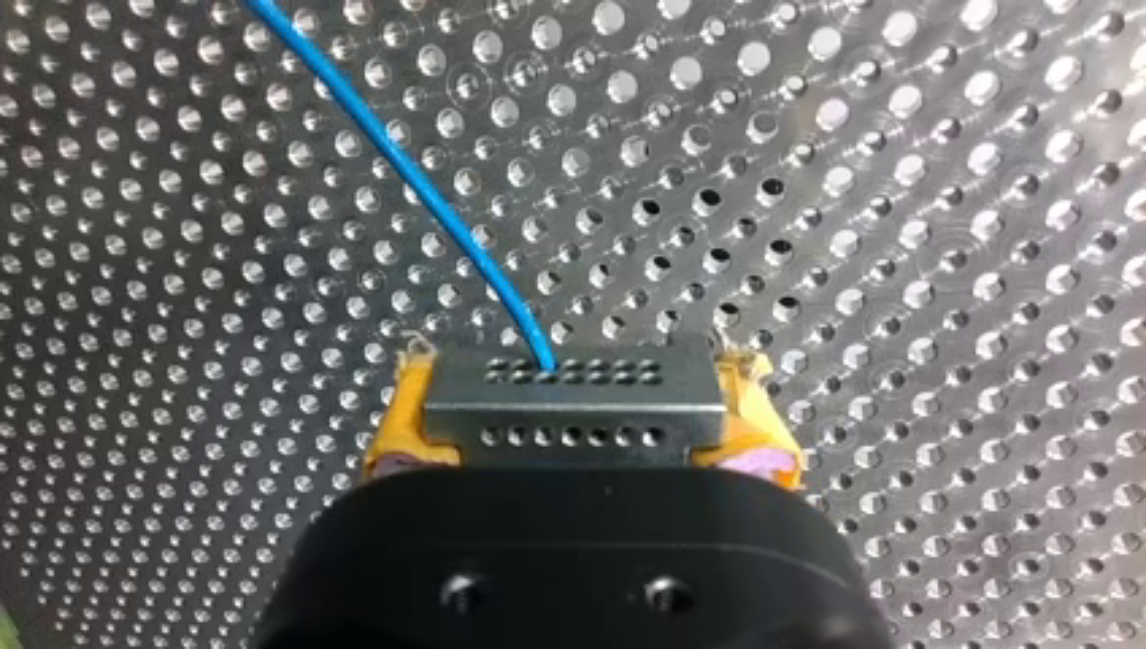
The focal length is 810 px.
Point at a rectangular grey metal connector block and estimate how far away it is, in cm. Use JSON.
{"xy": [625, 409], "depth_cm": 11.2}
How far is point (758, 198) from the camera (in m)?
0.26
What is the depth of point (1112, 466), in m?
0.26
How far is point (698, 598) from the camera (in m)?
0.07
